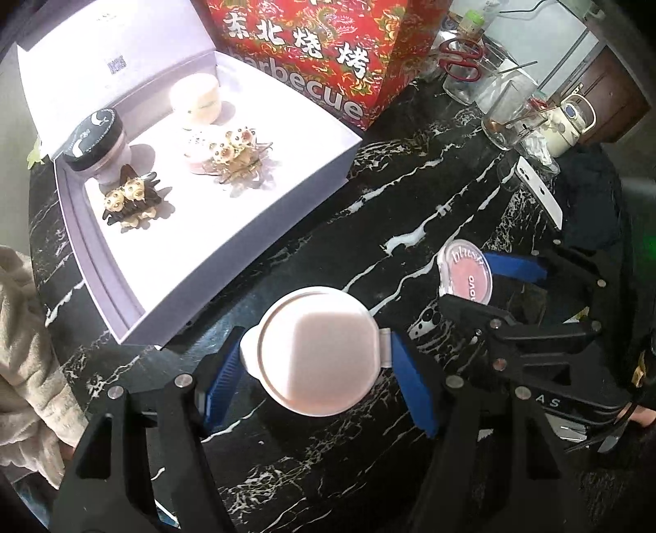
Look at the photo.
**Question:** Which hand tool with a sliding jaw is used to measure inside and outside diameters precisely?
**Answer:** A vernier caliper

**Question:** Find out if the point at (268, 234) is farther than 400 mm from the camera
(yes/no)
**Answer:** no

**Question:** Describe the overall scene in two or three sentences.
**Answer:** A black gripper with blue pads holds a round pale-pink item above a dark stone-look countertop. An open box with small jars and hair clips sits at the upper left, beside a red printed bag. Glass containers, scissors and other items are gathered at the upper right, along with a second black gripper.

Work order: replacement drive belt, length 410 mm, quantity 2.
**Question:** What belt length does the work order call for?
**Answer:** 410 mm

**Question:** Pick the nearer of the point at (199, 143) and the round pale-pink compact @ (318, 351).
**Answer:** the round pale-pink compact @ (318, 351)

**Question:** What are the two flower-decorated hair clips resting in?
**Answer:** The open lilac box

**Question:** Say whether the open lilac box @ (230, 242) sits closer to the lens than the cream jar @ (197, 101) does. (yes/no)
**Answer:** yes

**Question:** what is distance of the small pinkish pot @ (199, 150) to the camera
Roughly is fine.
**Answer:** 188 mm

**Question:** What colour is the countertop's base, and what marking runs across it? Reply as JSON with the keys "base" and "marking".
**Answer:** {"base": "black", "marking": "white marble-like veins"}

